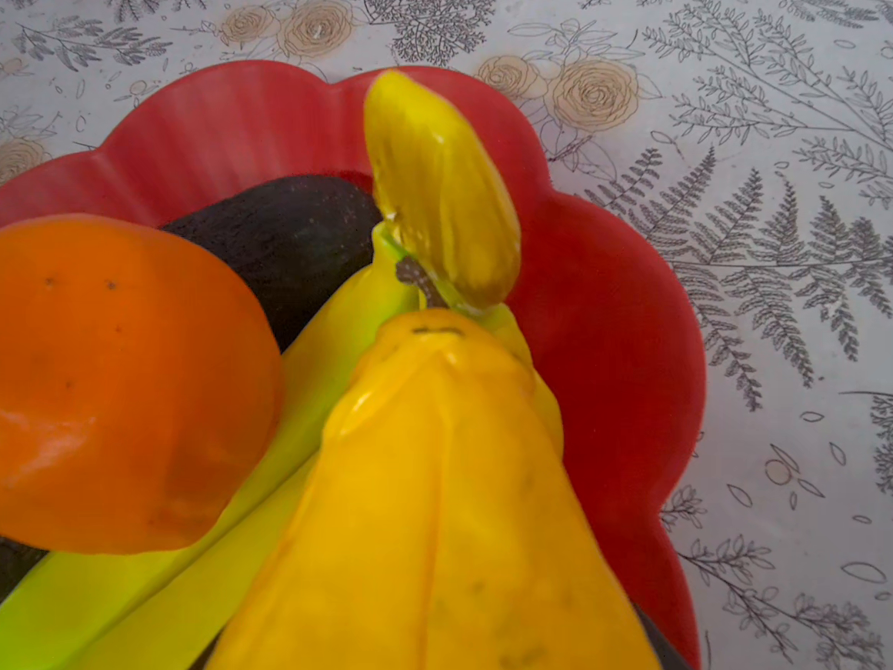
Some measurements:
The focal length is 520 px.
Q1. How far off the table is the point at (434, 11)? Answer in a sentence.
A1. It's 0 mm up.

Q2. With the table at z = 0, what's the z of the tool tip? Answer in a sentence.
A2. The tips are 73 mm up.

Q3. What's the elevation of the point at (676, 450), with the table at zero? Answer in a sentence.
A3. It's 51 mm up.

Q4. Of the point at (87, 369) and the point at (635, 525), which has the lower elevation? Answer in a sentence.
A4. The point at (635, 525) is lower.

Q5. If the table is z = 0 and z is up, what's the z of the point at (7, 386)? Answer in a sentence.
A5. It's 101 mm up.

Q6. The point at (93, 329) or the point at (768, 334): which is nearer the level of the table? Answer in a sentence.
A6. It's the point at (768, 334).

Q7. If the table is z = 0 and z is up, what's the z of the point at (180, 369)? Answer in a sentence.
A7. It's 90 mm up.

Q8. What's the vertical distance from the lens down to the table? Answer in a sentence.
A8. The camera is at 178 mm.

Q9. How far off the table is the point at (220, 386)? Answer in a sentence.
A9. Its height is 81 mm.

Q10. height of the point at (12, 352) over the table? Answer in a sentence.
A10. Its height is 102 mm.

